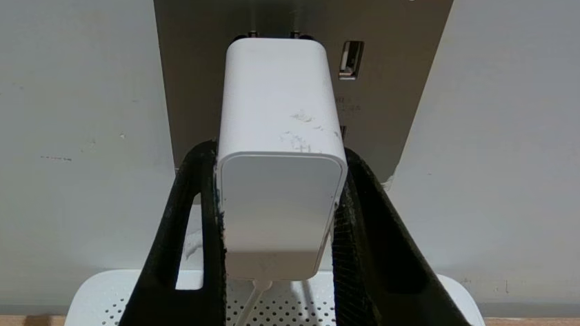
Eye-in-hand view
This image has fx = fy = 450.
camera range to the point at <512, 284>: 252 millimetres
deeper of the point at <123, 154> and the point at <287, 247>: the point at <123, 154>
nearer item, the point at <363, 128> vs the point at <243, 134>: the point at <243, 134>
